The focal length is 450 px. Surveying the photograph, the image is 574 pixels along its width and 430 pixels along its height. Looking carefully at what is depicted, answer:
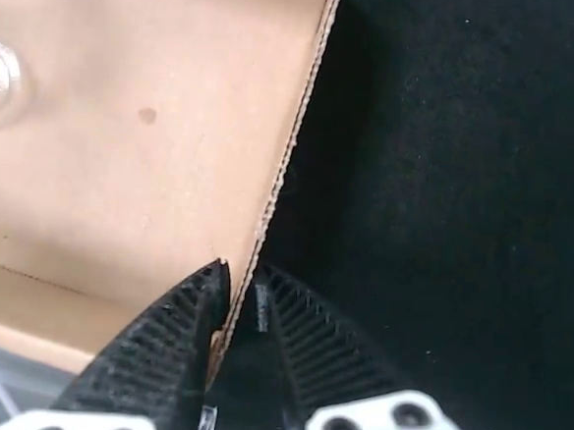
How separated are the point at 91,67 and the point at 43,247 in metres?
0.06

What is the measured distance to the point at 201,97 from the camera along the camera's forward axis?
0.15 metres

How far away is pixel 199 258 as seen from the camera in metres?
0.15

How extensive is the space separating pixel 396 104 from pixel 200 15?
76 millimetres

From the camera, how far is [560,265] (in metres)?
0.16

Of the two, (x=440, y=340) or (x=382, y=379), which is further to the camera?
(x=440, y=340)

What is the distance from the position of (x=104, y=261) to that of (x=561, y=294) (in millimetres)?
160

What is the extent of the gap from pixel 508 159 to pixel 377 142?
0.05 m

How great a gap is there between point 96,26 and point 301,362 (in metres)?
0.13

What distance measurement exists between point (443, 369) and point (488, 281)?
0.04 m

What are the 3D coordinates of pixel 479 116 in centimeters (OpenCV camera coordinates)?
(7.0, -3.6, 16.6)

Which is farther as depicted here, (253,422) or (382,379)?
(253,422)

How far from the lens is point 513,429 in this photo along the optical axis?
0.521 ft

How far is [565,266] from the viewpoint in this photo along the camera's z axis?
163 millimetres

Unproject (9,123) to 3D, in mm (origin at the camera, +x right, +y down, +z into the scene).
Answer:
(-94, -31, 149)

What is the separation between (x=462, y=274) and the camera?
162mm

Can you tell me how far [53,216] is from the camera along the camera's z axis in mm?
149

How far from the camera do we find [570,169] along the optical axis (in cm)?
16.6

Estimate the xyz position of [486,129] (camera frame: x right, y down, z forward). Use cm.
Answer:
(7.2, -3.1, 16.6)

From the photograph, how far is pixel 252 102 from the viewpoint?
0.15m
